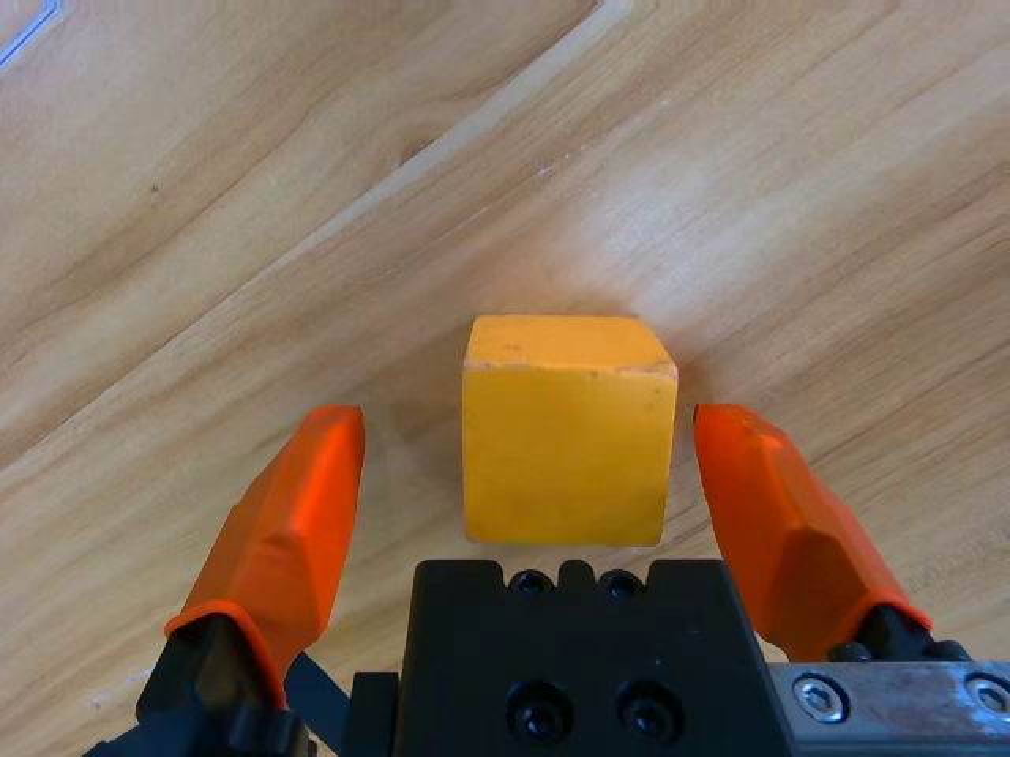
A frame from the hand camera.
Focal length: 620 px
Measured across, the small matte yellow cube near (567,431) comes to 4 centimeters.
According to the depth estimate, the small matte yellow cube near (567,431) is 12 centimeters from the camera.
